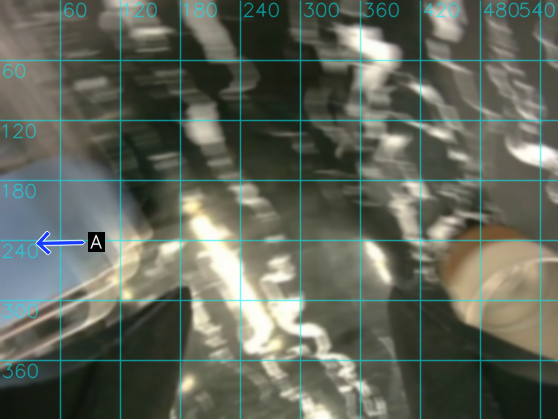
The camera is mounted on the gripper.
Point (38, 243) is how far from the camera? Around 20.8 cm
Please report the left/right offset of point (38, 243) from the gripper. Left 13.4 cm
